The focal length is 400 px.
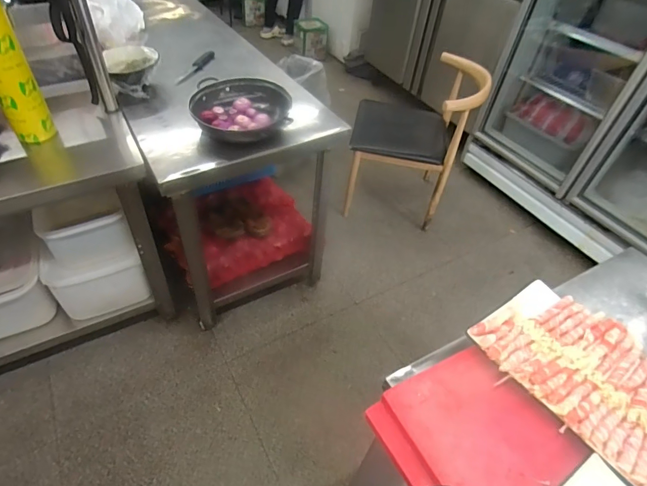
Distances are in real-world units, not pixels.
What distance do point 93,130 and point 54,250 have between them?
470 millimetres

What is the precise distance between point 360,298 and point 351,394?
0.426 m

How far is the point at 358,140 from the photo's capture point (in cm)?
211.5

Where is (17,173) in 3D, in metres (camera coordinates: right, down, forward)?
(-0.874, -0.197, 1.060)

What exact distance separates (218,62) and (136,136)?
1.783ft

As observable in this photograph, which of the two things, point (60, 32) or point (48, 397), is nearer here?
point (60, 32)

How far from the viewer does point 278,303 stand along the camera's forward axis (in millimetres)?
1662

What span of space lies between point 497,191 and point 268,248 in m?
1.438

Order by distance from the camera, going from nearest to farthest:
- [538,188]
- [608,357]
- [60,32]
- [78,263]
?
[608,357] < [60,32] < [78,263] < [538,188]

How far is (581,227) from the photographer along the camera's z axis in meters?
1.902

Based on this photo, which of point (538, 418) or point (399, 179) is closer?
point (538, 418)

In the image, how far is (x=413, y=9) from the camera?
249.2cm

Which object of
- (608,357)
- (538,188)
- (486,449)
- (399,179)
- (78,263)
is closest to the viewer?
(486,449)

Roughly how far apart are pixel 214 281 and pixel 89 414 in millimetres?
606

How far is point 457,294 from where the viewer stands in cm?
177.9

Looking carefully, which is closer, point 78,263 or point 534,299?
point 534,299

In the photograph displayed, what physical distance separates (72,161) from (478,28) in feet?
7.967

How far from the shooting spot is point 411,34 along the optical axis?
8.464ft

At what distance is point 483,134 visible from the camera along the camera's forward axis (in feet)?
7.241

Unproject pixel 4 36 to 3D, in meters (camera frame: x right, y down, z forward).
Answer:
(-0.749, -0.484, 0.867)

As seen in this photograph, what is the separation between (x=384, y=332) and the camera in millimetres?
1623

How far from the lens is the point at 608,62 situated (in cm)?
180.6

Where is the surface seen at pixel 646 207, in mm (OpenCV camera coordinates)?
(1370, -154, 1839)
